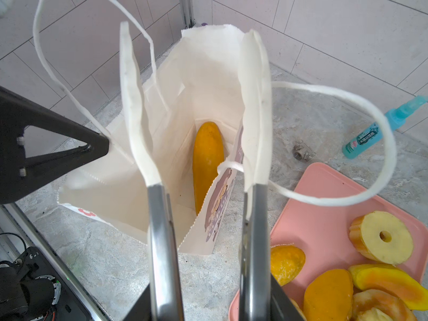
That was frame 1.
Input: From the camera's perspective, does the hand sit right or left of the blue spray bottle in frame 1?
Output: left
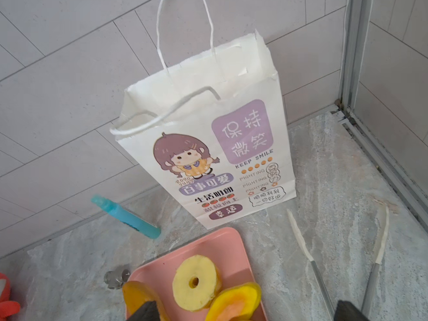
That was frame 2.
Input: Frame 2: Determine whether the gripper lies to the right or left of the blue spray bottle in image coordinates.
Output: right
